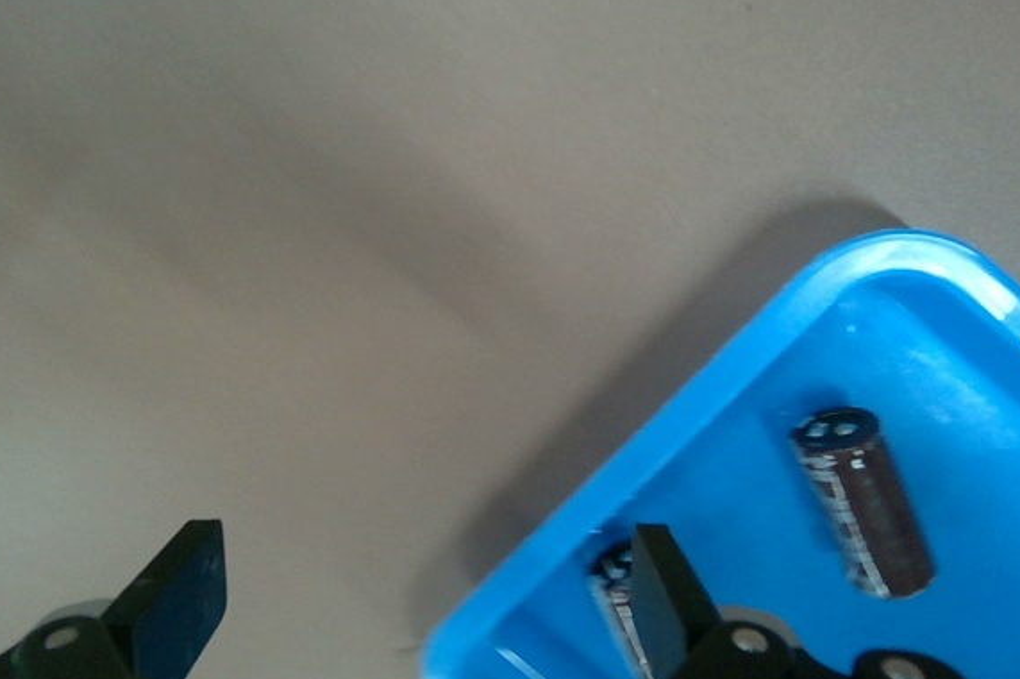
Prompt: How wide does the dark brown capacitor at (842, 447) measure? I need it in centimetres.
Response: Approximately 2.5cm

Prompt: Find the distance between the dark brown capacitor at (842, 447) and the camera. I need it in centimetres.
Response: Approximately 23.0cm

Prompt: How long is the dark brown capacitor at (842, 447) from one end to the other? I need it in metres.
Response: Approximately 0.068m

